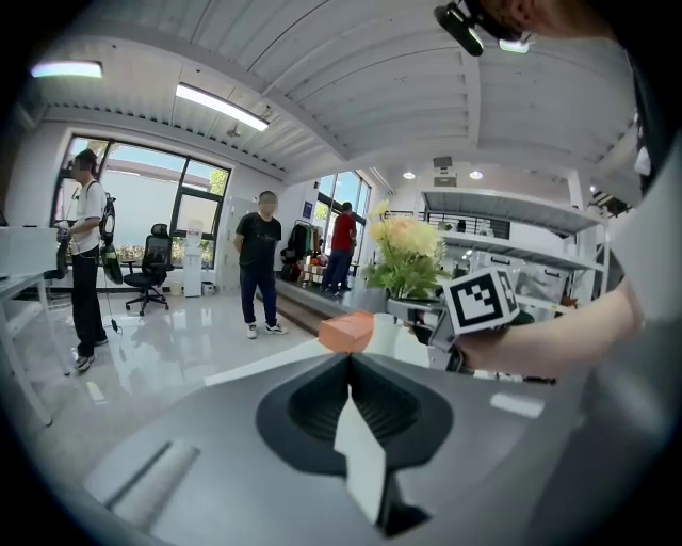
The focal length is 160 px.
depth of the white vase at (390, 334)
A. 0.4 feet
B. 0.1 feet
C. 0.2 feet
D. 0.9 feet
D.
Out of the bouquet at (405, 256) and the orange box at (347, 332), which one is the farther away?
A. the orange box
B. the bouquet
A.
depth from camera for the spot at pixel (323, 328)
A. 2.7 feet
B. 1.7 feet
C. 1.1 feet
B.
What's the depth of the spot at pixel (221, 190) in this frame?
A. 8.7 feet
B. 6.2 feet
A.
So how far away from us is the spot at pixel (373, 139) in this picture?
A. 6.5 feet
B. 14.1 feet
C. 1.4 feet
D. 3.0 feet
A.
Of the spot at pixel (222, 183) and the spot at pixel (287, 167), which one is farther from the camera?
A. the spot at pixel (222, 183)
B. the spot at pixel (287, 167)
B.
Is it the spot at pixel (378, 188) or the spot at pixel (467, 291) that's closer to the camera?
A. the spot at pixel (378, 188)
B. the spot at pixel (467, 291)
B.
